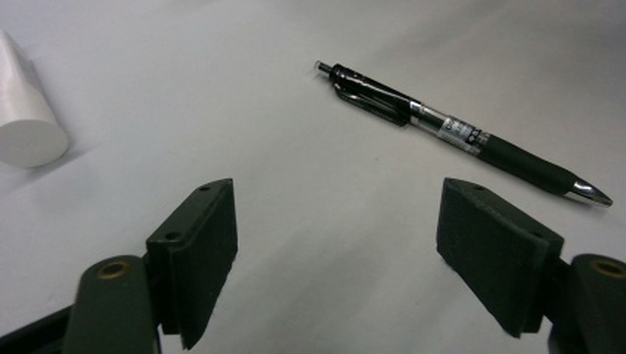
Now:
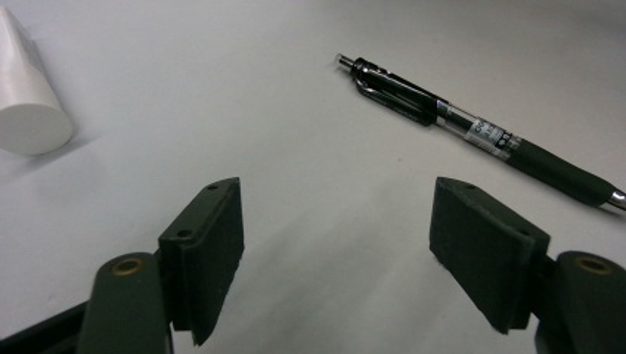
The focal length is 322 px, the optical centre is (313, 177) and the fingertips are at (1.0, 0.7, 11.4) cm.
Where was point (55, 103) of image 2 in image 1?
[51, 117]
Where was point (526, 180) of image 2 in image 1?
[496, 173]
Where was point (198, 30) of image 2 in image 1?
[186, 43]
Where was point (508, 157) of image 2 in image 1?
[479, 152]
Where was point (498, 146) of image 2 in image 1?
[468, 142]
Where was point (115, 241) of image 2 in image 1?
[109, 245]
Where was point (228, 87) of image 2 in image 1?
[214, 97]
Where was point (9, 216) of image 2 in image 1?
[10, 224]
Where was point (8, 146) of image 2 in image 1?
[8, 160]
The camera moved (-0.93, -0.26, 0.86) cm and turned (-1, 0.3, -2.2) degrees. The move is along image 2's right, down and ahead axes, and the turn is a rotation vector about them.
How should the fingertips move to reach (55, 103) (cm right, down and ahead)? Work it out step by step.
Match in image 1: (51, 117)
Lens distortion: small
Without the rotation = (51, 117) rotated by (1, -0.3, 2.2) degrees = (50, 101)
Parallax in x = 50 - 55 = -5 px, too small to triangulate
Estimated depth ~ 13.7 cm
Right of the camera = (x - centre x) * depth / focal length = (55 - 313) * 13.7 / 322 = -11.0 cm
Down from the camera = (y - centre y) * depth / focal length = (103 - 177) * 13.7 / 322 = -3.1 cm
From the fingertips = (right, down, depth) - fingertips = (-11.0, -3.1, 13.7) - (1.0, 0.7, 11.4) = (-12.0, -3.8, 2.3) cm
Would closing now pinch that exact spot? no
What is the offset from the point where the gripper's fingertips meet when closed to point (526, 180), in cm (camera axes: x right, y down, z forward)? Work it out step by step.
Match in image 1: (496, 173)
Lens distortion: small
Without the rotation = (496, 173) rotated by (1, -0.3, 2.2) degrees = (494, 174)
Parallax in x = 494 - 526 = -32 px
Pixels from centre = 494 - 313 = 181 px
Depth = (focal length * move right - pixels from centre * move ahead) / parallax = (322 * (-0.93) - 181 * 0.86) / (-32) = (-299.46 - 155.66) / (-32) = -455.12 / (-32) = 14.2 cm
Right of the camera = (x - centre x) * depth / focal length = (526 - 313) * 14.2 / 322 = 9.4 cm
Down from the camera = (y - centre y) * depth / focal length = (180 - 177) * 14.2 / 322 = 0.1 cm
From the fingertips = (right, down, depth) - fingertips = (9.4, 0.1, 14.2) - (1.0, 0.7, 11.4) = (8.4, -0.6, 2.8) cm
Would closing now pinch that exact spot? no
